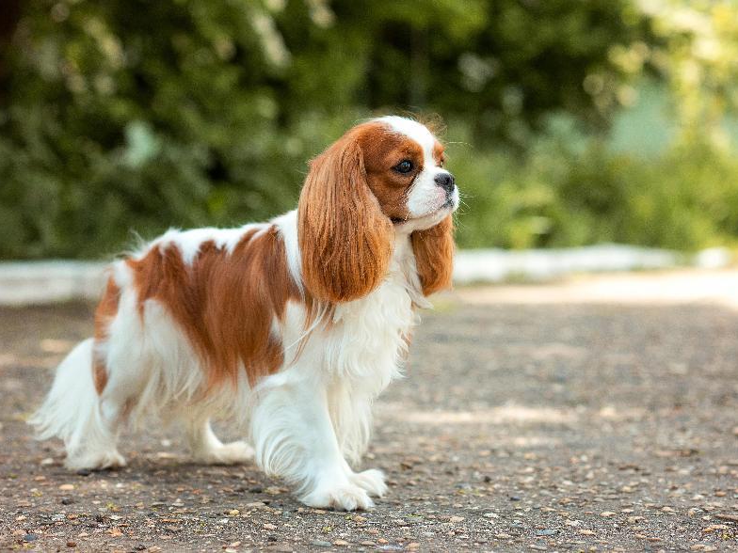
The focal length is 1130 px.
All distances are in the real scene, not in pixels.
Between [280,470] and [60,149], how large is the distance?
927 centimetres

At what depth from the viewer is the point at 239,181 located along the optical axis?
1329 cm

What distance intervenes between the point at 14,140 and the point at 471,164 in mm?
6458

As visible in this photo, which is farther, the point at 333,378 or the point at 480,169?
the point at 480,169

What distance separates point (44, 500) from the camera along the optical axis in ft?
14.1

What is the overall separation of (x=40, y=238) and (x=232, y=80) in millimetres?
3355

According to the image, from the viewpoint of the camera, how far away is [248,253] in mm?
4572

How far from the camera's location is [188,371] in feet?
15.6

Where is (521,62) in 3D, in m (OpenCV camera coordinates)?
(2.76, -3.86, 20.43)

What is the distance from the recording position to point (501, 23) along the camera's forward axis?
775 inches

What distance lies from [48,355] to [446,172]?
15.8 feet

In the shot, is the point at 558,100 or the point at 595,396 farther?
the point at 558,100

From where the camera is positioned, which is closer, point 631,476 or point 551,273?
point 631,476

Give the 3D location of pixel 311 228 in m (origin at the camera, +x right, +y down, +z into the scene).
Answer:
(-0.21, -0.18, 4.16)

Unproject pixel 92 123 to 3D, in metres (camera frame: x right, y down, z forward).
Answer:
(-3.41, -1.89, 14.01)

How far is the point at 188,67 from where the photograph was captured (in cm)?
1358

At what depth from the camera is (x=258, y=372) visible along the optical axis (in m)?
4.48

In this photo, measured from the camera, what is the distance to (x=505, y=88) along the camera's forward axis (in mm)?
20958

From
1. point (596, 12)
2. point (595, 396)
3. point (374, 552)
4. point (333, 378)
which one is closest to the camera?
point (374, 552)

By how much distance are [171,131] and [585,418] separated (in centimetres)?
877

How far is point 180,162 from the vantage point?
12.6 metres

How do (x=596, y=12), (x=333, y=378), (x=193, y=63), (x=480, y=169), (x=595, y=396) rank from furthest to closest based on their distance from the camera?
1. (x=596, y=12)
2. (x=480, y=169)
3. (x=193, y=63)
4. (x=595, y=396)
5. (x=333, y=378)

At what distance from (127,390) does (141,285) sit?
464 mm
